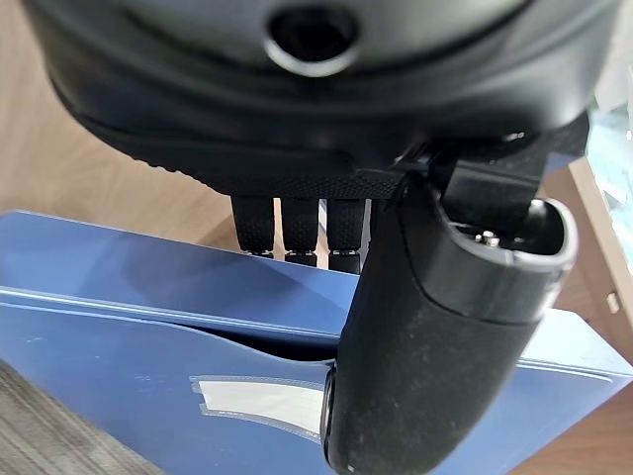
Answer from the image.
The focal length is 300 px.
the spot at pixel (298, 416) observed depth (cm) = 12
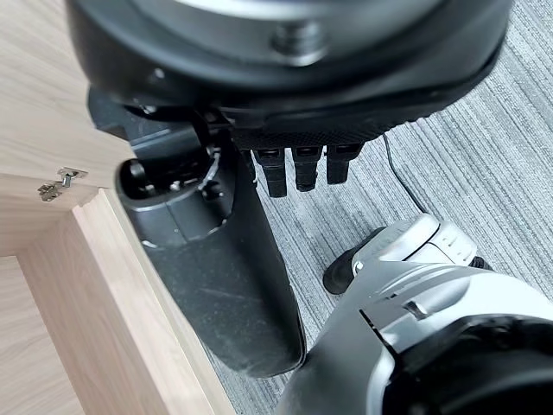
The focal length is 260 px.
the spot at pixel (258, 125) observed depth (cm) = 6
